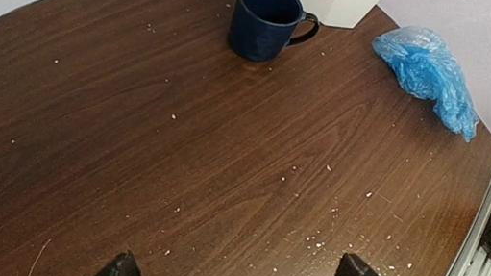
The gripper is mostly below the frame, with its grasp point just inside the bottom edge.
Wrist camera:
### In the gripper frame, what's the up/down move from the current aim to the dark blue mug seen at x=269, y=12 (mm)?
up by 22

### The dark blue mug seen at x=269, y=12, relative to the gripper: left side or right side?
right

### how far ahead along the gripper direction is the dark blue mug seen at x=269, y=12
Use mm.
416

